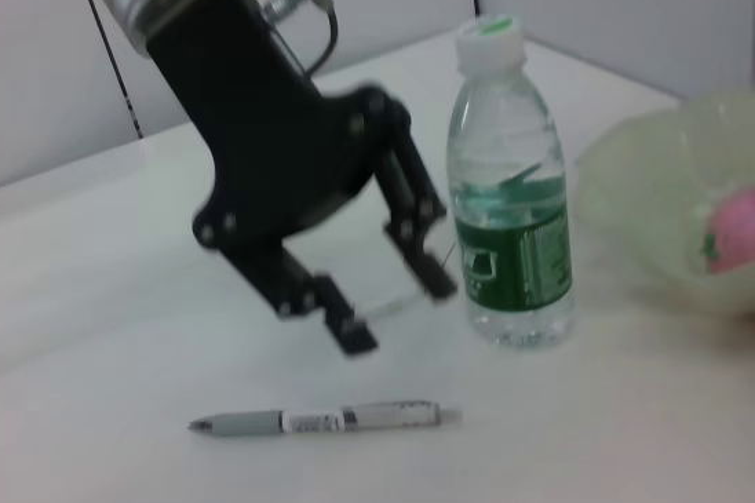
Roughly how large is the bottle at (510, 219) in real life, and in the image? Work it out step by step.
Actual size ≈ 18.1 cm
Edges: (491, 17), (523, 346)
Size in the image = √((523 − 491)² + (346 − 17)²) = 331 px
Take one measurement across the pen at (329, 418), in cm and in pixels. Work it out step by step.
Actual size ≈ 13.8 cm
Edges: (189, 428), (439, 412)
Size in the image = √((439 − 189)² + (428 − 412)²) = 251 px
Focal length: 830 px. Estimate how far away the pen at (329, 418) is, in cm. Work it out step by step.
Depth = focal length × actual size ÷ size in the image = 830 × 13.8 ÷ 251 = 45.6 cm
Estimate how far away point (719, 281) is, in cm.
40.6
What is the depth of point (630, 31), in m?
0.71
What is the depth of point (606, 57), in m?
0.76
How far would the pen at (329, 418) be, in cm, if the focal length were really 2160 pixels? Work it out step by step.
Depth = focal length × actual size ÷ size in the image = 2160 × 13.8 ÷ 251 = 118.8 cm
